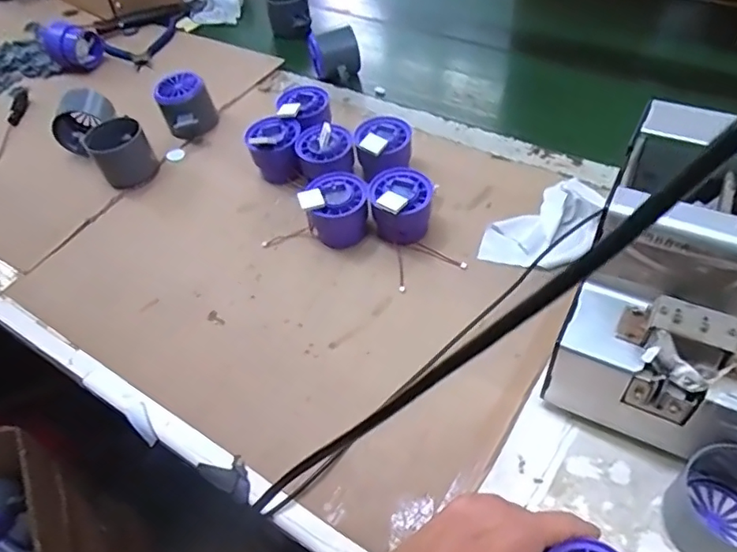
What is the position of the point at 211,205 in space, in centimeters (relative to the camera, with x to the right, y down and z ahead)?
(-16.3, -7.4, 58.3)

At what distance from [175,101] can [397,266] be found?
33.3 cm

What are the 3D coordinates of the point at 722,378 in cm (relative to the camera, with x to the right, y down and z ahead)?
(20.3, 5.9, 32.0)

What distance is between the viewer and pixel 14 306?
51.4 centimetres

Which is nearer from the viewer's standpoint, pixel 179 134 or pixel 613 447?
pixel 613 447

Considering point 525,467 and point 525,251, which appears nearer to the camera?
point 525,467

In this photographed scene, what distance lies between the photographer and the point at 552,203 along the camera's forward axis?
51.4cm

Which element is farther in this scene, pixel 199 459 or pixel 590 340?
pixel 199 459

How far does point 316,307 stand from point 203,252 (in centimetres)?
13.7

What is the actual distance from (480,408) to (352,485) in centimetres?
10.8

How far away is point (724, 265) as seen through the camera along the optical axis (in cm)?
31.1

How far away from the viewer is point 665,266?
33.7 centimetres

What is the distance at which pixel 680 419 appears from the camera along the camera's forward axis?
336mm

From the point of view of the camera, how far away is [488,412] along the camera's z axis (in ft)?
1.341

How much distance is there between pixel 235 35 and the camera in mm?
977

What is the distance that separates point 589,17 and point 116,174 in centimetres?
79.6

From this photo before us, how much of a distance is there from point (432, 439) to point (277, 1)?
677 millimetres

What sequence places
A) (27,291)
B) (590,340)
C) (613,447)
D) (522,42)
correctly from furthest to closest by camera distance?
(522,42), (27,291), (613,447), (590,340)

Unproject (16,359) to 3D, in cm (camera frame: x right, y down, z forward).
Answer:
(-46.9, 11.1, 74.6)

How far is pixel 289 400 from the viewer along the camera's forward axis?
42.8cm

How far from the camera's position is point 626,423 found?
0.366 m

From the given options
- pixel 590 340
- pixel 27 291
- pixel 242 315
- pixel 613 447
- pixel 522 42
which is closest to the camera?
pixel 590 340

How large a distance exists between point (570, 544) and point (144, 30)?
898mm
